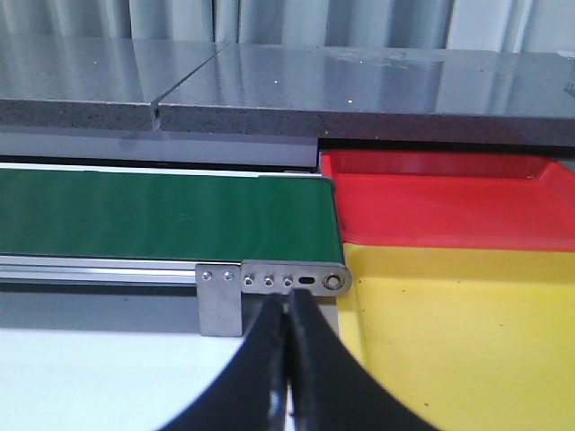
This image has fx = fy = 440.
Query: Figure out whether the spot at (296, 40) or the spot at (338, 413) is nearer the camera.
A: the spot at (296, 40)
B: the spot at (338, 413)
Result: B
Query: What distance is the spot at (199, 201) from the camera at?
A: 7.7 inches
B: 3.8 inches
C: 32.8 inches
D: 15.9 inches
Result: D
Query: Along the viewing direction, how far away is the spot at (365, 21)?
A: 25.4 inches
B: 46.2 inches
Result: B
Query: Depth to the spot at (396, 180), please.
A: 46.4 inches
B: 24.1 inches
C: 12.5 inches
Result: B
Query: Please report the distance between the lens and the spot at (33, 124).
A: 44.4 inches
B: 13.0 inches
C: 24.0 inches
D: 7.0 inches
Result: C
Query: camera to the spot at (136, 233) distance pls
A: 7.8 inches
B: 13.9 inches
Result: B
